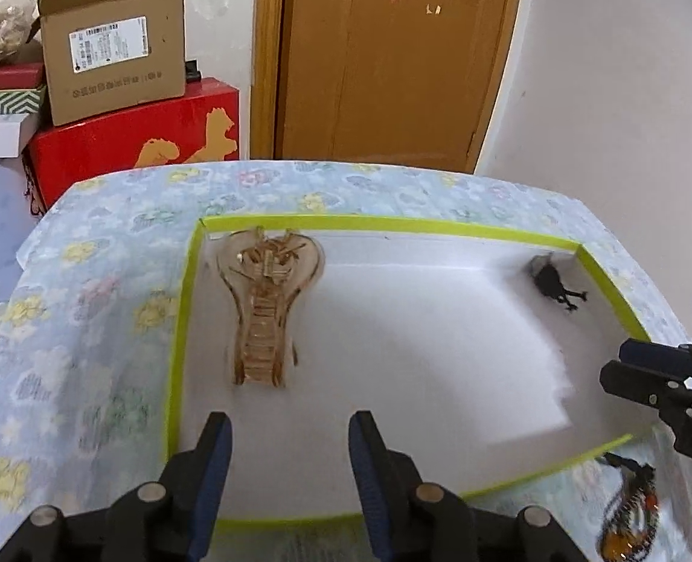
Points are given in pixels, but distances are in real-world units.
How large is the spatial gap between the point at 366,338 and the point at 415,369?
0.029 m

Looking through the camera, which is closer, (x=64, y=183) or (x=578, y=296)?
(x=578, y=296)

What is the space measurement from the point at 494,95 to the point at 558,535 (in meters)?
1.455

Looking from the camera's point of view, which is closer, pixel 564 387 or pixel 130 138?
pixel 564 387

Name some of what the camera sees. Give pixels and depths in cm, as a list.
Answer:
- brown hair clip (264,297): 14.1 cm
- black ornament (551,281): 23.9 cm
- wooden door (389,32): 82.3 cm

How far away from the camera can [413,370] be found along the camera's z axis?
6.90 inches

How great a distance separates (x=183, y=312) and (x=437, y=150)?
4.118 ft

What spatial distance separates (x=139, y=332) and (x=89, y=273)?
6.5 cm

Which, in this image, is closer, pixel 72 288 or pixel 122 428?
pixel 122 428

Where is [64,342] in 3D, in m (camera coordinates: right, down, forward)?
(-0.142, 0.028, 0.148)

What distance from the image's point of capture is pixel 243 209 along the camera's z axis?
10.13 inches

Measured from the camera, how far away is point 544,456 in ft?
0.492

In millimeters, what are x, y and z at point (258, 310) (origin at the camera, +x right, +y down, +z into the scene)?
(-33, 11, 138)

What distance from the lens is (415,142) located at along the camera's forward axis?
114.4 cm

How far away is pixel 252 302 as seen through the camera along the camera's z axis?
0.139 metres

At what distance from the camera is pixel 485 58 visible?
41.45 inches

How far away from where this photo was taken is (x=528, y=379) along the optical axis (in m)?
0.183

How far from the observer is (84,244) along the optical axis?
205 millimetres
